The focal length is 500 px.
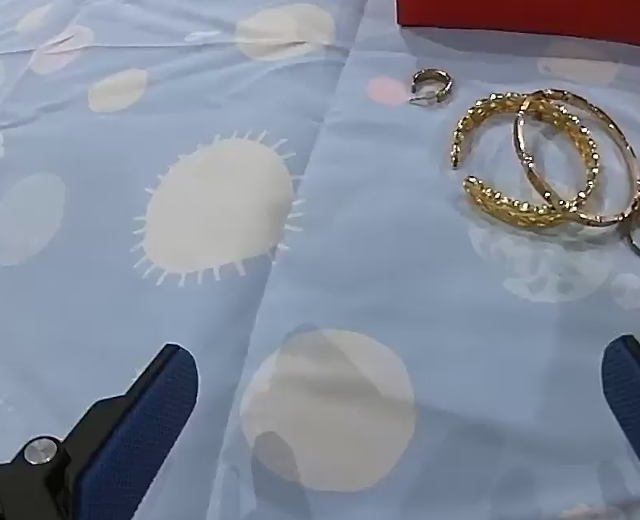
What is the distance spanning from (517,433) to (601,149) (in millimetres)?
116

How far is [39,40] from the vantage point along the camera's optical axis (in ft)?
0.897

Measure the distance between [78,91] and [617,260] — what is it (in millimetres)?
263

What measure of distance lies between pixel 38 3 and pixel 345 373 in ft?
1.201

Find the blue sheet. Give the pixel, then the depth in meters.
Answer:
(115, 159), 0.202 meters

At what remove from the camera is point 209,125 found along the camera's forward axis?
0.203 m

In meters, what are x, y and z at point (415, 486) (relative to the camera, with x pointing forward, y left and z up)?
(0.125, -0.024, -0.063)

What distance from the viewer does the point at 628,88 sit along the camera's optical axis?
0.592 ft

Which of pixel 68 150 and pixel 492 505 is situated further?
pixel 68 150

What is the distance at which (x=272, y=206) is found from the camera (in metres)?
0.177

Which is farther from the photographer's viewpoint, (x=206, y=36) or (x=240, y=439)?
(x=206, y=36)

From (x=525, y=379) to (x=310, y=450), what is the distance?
65mm

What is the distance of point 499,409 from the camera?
0.131 m

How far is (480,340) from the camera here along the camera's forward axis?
142mm

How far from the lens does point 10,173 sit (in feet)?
0.689

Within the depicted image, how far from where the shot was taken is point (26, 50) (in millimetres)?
269

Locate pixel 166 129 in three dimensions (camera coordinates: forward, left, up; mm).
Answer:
(206, 69, 55)
